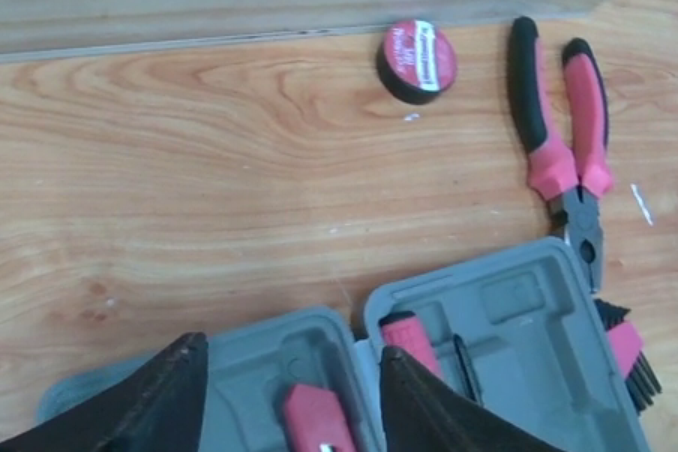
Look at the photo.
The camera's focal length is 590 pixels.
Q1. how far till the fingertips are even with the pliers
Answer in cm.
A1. The pliers is 15.9 centimetres ahead.

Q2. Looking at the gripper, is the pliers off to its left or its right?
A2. Going by the photo, right.

